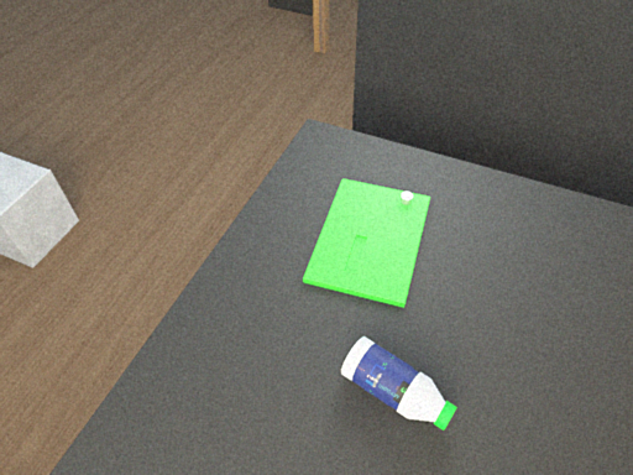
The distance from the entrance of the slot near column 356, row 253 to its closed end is 5 mm.
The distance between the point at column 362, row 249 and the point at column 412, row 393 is 253 mm.
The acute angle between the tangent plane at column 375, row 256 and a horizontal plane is 0 deg.
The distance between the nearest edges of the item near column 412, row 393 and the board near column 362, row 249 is 81 mm.
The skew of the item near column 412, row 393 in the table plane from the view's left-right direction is 37 deg.
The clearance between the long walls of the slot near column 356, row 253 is 18 mm.
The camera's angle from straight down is 39 deg.
